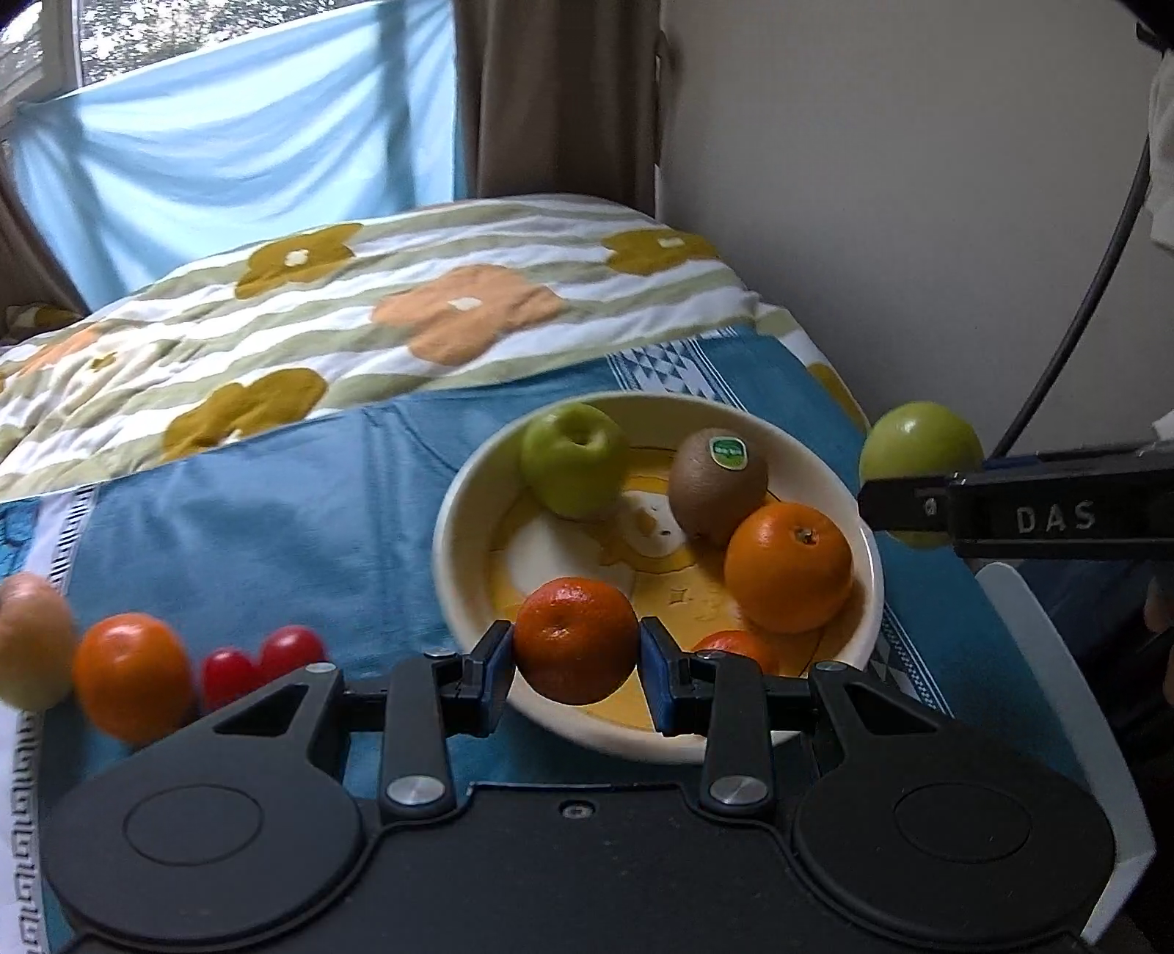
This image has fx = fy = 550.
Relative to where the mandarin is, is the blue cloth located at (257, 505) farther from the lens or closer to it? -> farther
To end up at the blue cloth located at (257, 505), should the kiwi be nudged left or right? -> left
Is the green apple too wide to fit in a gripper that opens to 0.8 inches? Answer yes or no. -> yes
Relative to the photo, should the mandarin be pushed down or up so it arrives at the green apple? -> up
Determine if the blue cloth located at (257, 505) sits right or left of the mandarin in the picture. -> left
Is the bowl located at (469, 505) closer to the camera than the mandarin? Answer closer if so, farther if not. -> farther
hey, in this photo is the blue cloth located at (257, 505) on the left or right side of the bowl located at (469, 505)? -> left
